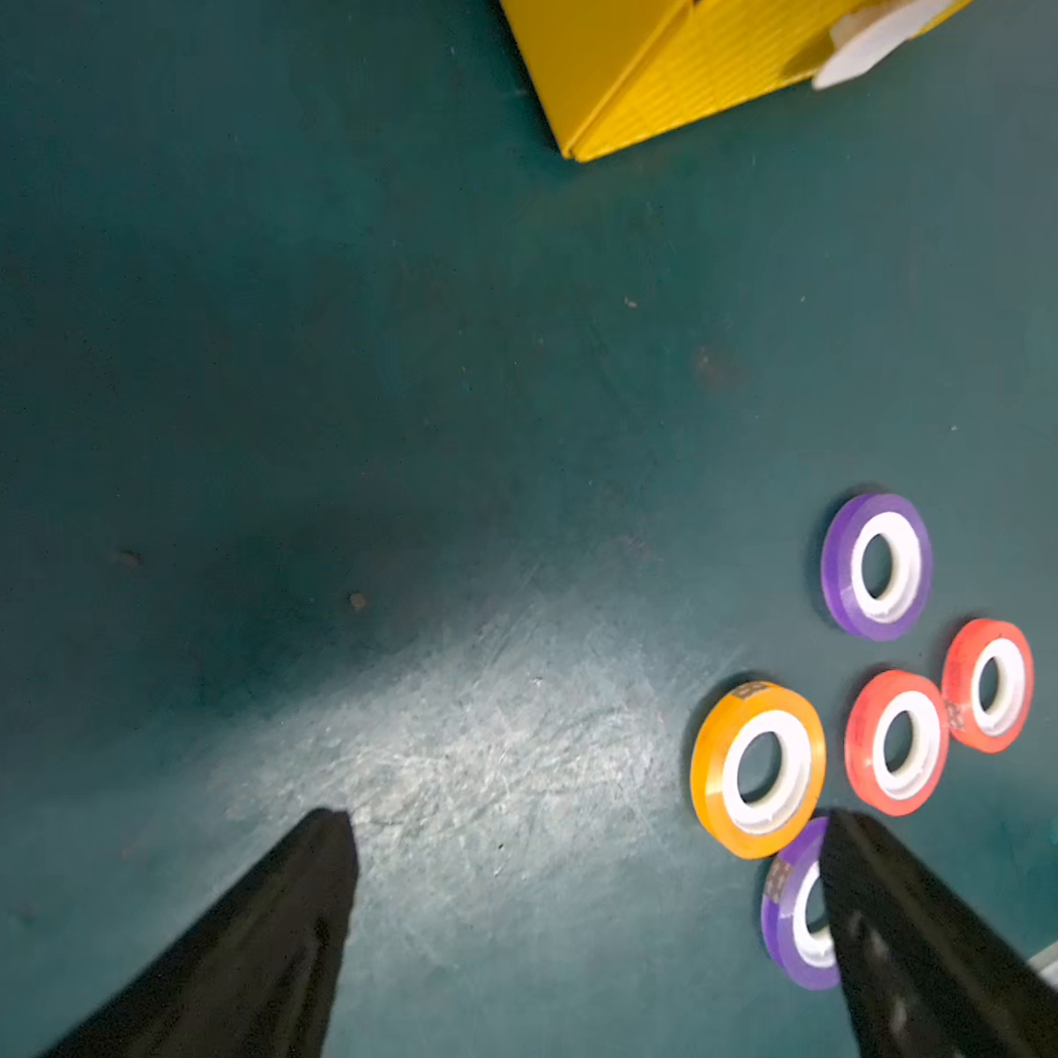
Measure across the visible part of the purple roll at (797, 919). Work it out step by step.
True size ~ 5.0 cm
Edges: (792, 843), (802, 986)
Size in pixels = sqrt((802 - 792)**2 + (986 - 843)**2) = 143 px
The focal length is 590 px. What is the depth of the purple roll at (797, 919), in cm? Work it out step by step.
Distance from the camera = focal length * true size / size in pixels = 590 * 5.0 / 143 = 20.6 cm
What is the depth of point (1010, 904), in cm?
27.7
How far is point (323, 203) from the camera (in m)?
0.142
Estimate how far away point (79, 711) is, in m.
0.123
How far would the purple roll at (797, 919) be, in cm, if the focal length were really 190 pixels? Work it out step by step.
Distance from the camera = focal length * true size / size in pixels = 190 * 5.0 / 143 = 6.6 cm
